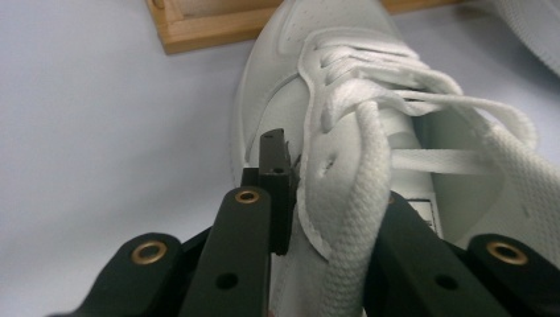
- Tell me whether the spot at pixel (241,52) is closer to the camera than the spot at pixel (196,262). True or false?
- False.
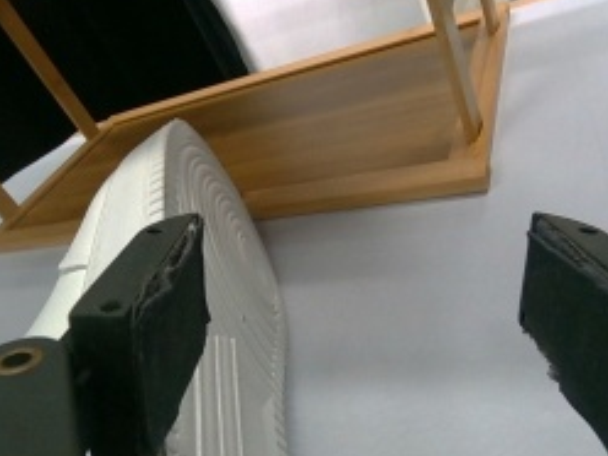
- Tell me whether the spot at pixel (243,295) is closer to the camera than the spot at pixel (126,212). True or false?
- False.
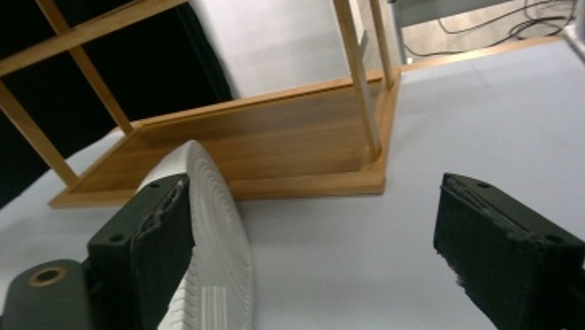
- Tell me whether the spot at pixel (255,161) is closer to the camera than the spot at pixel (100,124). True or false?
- True.
